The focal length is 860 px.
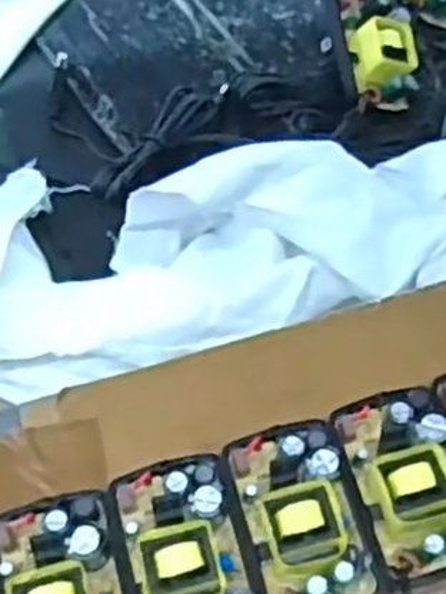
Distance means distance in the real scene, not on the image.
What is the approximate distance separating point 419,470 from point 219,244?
0.519 ft

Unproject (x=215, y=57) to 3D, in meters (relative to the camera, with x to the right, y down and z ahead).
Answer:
(-0.004, -0.132, 0.481)

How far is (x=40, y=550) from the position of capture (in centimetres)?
29.2

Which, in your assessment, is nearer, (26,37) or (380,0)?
(380,0)

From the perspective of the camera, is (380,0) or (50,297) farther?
(380,0)

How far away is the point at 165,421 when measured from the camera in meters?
0.332

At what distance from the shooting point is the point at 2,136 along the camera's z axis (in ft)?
1.572

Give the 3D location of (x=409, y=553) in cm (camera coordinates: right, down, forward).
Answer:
(6.5, 9.0, 29.5)

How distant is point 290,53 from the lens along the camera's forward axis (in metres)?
0.480

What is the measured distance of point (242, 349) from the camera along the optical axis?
0.343 metres

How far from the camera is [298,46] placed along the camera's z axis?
484mm

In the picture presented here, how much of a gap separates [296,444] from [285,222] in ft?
0.339

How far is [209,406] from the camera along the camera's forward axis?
1.097ft

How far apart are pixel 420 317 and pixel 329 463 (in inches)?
3.44

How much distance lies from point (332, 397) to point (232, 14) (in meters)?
0.256

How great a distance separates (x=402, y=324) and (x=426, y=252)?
0.048 meters

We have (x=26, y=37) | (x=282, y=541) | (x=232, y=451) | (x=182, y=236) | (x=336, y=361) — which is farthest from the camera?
(x=26, y=37)

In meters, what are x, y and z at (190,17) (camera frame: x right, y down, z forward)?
(-0.018, -0.159, 0.496)

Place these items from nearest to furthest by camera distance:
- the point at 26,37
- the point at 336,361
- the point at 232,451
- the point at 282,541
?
the point at 282,541, the point at 232,451, the point at 336,361, the point at 26,37

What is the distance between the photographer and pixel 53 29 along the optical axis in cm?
49.1

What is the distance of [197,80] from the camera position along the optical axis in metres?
0.475

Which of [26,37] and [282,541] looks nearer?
[282,541]
